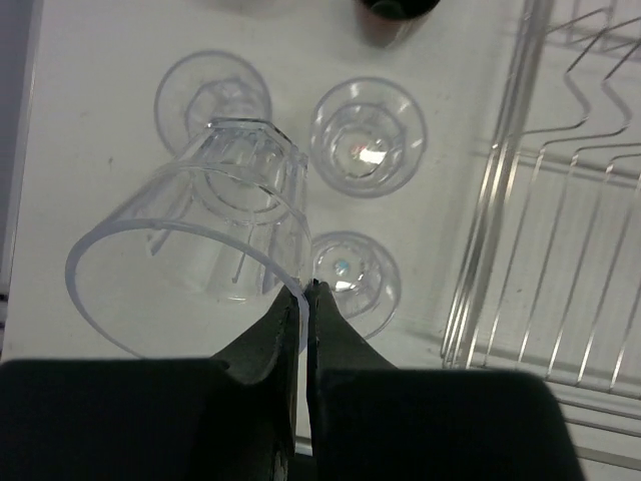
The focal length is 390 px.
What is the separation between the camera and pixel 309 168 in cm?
36.1

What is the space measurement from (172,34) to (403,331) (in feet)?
1.139

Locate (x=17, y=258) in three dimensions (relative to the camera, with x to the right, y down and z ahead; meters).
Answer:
(-0.300, 0.014, 0.374)

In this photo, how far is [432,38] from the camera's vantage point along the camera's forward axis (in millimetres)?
346

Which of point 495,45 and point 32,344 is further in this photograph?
point 32,344

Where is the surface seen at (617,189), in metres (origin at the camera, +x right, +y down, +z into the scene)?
(0.270, -0.050, 0.358)

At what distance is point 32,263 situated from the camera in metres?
0.374

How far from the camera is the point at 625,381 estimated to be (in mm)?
377

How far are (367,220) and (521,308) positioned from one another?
17.0cm

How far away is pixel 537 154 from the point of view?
1.167 ft

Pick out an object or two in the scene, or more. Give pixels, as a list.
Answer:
- tilted clear glass [191,230]

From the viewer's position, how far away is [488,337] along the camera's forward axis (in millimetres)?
375

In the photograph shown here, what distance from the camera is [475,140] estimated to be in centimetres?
35.6

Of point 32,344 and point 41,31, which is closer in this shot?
point 41,31

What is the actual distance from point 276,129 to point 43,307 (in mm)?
287

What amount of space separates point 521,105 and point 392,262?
0.184 m

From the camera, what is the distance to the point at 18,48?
36.3 cm
